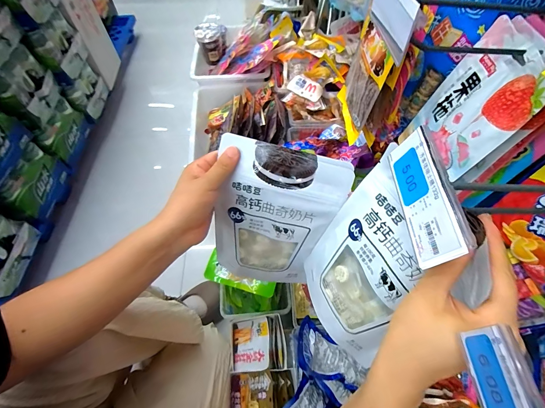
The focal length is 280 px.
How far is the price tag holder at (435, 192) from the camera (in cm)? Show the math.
Edge pixels: (405, 139), (451, 260)
True size ≈ 9.8 cm
Size in pixels = √((451 - 405)² + (260 - 139)²) = 129 px
Distance = focal length · true size / size in pixels = 280 · 9.8 / 129 = 21.3 cm
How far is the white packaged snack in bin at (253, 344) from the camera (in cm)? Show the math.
Edge pixels: (251, 318), (252, 372)
True size ≈ 11.6 cm
Size in pixels = √((252 - 251)² + (372 - 318)²) = 54 px
Distance = focal length · true size / size in pixels = 280 · 11.6 / 54 = 60.1 cm
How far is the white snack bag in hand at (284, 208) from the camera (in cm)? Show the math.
Edge pixels: (284, 147), (284, 283)
True size ≈ 19.0 cm
Size in pixels = 283 - 147 = 136 px
Distance = focal length · true size / size in pixels = 280 · 19.0 / 136 = 39.1 cm
